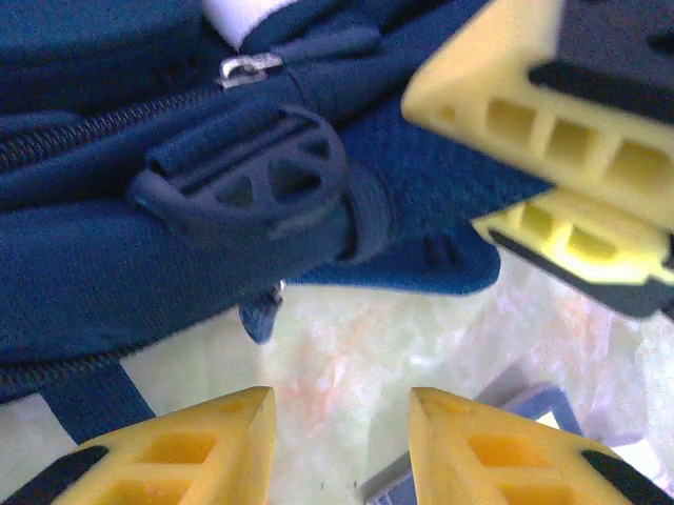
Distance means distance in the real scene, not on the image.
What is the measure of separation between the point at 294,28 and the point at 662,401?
1.130 feet

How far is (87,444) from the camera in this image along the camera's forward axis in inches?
2.56

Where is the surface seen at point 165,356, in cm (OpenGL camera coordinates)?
(-8.1, -4.9, -19.5)

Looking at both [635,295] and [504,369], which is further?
[504,369]

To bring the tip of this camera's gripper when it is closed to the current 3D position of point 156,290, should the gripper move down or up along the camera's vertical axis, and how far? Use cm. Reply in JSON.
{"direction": "up", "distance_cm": 2.3}

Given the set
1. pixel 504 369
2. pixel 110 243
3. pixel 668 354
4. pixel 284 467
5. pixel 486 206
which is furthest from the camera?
pixel 668 354

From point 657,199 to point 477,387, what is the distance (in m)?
0.202

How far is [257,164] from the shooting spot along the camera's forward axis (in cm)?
7.2

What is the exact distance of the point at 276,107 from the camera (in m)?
0.083

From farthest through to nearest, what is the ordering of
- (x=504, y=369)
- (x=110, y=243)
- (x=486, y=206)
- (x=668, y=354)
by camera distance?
(x=668, y=354) > (x=504, y=369) > (x=486, y=206) > (x=110, y=243)

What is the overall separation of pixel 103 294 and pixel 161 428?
0.025m

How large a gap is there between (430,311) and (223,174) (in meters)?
0.204

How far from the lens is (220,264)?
0.069 m

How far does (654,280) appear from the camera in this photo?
80 mm

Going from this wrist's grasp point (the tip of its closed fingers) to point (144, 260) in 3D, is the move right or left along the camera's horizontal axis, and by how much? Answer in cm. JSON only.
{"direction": "left", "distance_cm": 3.2}

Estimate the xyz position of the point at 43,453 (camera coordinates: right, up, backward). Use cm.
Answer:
(-11.8, -8.2, -16.6)

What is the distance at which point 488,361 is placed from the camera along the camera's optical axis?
255 millimetres

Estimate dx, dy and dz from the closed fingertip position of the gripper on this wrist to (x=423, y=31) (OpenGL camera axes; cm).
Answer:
(2.4, 9.2, -2.1)

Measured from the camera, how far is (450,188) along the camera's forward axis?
85 mm

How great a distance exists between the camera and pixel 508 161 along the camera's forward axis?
3.26 inches

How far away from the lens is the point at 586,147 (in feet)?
0.235

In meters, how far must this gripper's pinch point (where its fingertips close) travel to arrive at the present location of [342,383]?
0.130

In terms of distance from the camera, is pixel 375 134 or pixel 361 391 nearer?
pixel 375 134

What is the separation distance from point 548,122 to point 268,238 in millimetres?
52

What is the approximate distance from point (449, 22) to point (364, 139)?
0.175 ft

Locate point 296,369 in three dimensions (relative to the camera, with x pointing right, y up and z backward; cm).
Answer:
(-2.1, -6.1, -21.3)

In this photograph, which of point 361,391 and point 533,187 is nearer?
point 533,187
